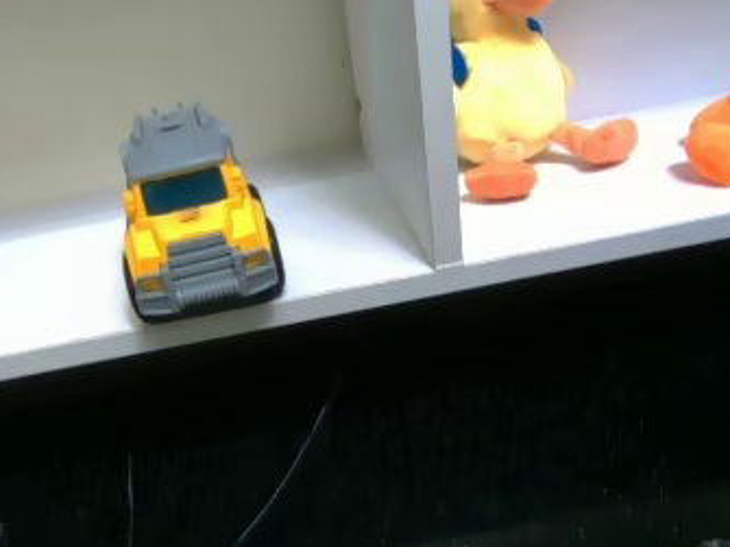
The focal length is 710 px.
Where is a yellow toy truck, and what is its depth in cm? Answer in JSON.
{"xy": [201, 264], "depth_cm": 26.6}
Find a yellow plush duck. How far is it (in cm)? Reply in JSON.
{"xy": [511, 73], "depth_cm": 34.1}
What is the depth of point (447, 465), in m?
0.336
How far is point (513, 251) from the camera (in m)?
0.300
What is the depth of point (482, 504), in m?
0.312
